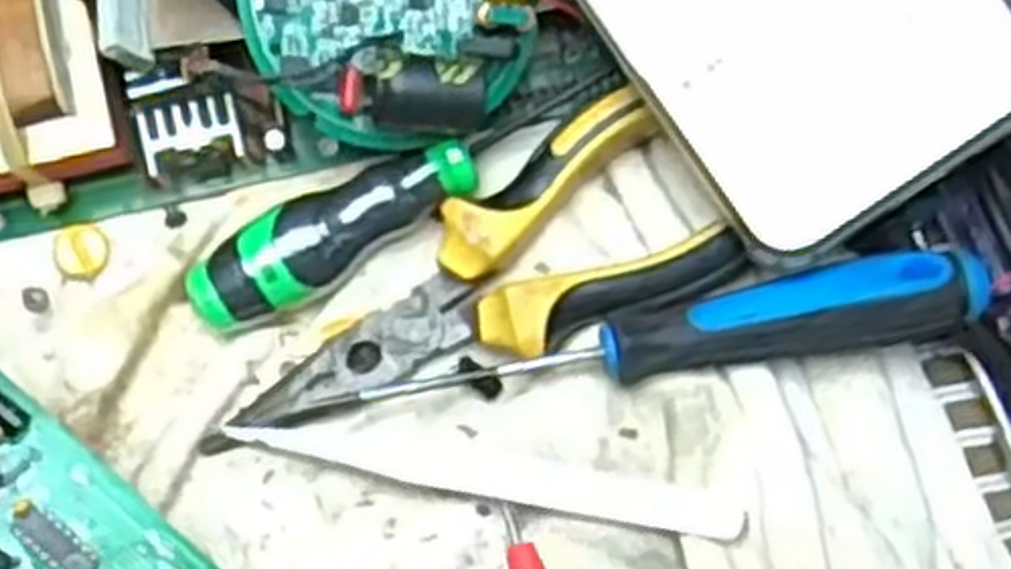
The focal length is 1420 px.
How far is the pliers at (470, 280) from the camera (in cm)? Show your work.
Edges: (228, 424), (748, 259)
True size parallel to the image plane ≈ 13.6 cm
Size in the image = √((748 - 228)² + (424 - 259)²) = 546 px
Depth = focal length × true size / size in the image = 1420 × 13.6 / 546 = 35.4 cm
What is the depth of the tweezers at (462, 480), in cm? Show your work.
Edges: (229, 427), (743, 530)
True size parallel to the image plane ≈ 13.0 cm
Size in the image = √((743 - 229)² + (530 - 427)²) = 524 px
Depth = focal length × true size / size in the image = 1420 × 13.0 / 524 = 35.2 cm
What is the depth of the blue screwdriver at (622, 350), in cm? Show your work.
Edges: (237, 415), (998, 285)
True size parallel to the image plane ≈ 18.6 cm
Size in the image = √((998 - 237)² + (415 - 285)²) = 772 px
Depth = focal length × true size / size in the image = 1420 × 18.6 / 772 = 34.2 cm
